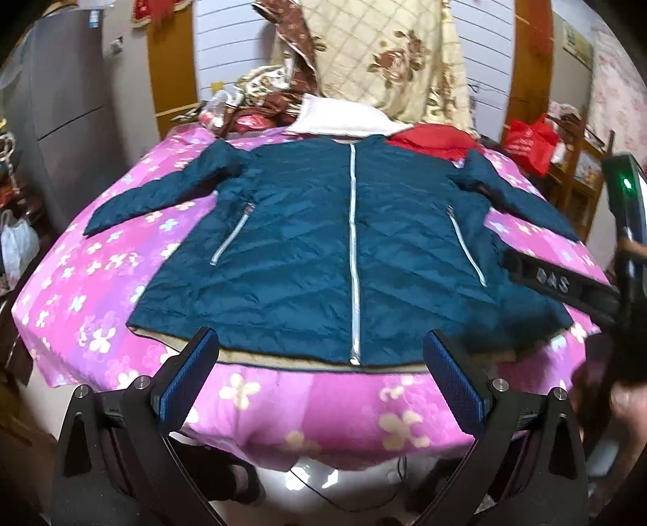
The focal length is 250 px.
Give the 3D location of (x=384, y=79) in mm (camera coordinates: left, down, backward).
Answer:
(-291, -840, -873)

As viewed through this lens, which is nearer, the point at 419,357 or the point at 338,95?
the point at 419,357

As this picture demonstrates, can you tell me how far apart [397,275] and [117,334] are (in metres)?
0.372

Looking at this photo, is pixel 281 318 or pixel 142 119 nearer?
pixel 281 318

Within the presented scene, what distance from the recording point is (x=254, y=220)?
1.238 ft

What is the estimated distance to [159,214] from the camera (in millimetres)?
448

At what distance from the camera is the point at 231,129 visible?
3.016 ft

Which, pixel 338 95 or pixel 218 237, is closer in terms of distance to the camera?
pixel 218 237

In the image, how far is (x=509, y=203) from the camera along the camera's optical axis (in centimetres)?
45.9

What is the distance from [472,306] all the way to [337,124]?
2.481ft

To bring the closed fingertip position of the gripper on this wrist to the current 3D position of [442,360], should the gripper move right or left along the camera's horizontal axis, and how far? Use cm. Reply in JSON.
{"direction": "right", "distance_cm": 4.9}

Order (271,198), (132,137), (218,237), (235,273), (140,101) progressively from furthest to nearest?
(132,137)
(140,101)
(271,198)
(218,237)
(235,273)

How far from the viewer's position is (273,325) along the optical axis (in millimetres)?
237

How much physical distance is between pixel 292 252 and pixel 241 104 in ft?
3.168

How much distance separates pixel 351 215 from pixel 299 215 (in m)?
0.082

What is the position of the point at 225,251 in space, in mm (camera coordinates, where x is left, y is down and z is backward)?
(131, -18, -324)

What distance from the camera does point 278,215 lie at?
14.78 inches

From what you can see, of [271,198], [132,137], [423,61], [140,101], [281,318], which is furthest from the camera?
[132,137]

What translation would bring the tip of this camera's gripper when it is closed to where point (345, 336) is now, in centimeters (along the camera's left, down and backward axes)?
(-2.4, 3.3, -10.0)

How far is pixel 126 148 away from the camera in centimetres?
121.9

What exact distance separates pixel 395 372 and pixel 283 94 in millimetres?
1121

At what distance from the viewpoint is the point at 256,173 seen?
1.630ft

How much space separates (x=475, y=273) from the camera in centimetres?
29.8

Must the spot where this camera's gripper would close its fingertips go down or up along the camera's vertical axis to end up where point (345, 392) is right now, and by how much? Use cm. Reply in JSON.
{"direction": "down", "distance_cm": 8.5}

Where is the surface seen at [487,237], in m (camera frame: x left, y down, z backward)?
(-0.272, -0.045, -0.341)

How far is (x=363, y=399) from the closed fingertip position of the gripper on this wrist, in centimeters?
12.4

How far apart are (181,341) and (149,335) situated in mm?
55
